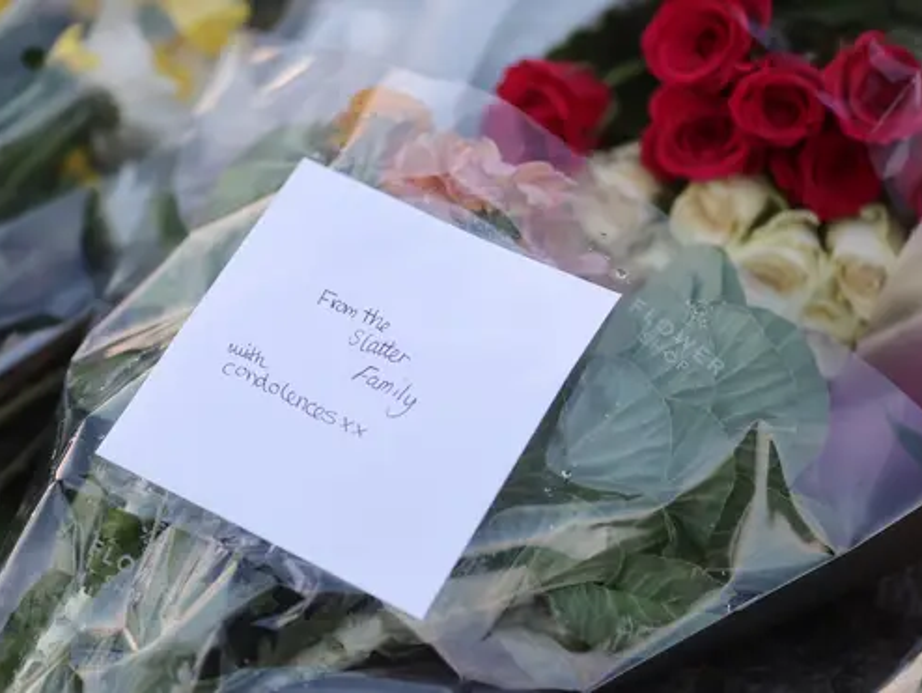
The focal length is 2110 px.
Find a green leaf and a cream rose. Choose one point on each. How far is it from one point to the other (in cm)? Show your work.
Green leaf: pixel (689, 387), depth ≈ 75.7 cm
Cream rose: pixel (865, 254), depth ≈ 83.7 cm
Difference across the image ≈ 9.6 cm
Depth difference = 83.7 - 75.7 = 8.0 cm
Total distance = √(difference across the image² + depth difference²) = √(9.6² + 8.0²) = 12.5 cm
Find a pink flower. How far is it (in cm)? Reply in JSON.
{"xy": [495, 191], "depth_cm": 81.2}
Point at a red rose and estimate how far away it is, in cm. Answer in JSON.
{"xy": [883, 90], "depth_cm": 83.4}
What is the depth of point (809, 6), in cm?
88.4
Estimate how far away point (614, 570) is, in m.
0.738
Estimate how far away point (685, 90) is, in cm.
85.4
